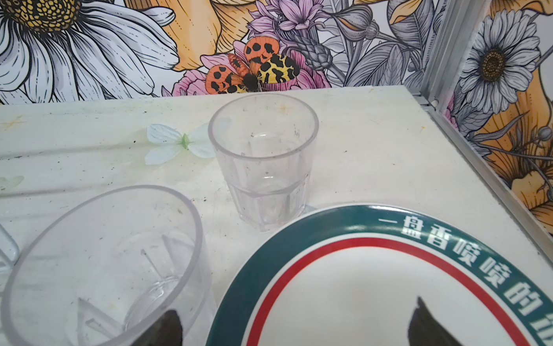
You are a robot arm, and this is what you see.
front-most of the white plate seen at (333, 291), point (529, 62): white plate seen at (333, 291)
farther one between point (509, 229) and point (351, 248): point (509, 229)
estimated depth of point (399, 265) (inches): 7.1
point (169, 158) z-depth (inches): 12.7
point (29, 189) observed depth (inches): 11.7
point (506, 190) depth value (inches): 12.6
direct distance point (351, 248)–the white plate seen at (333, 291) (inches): 1.3
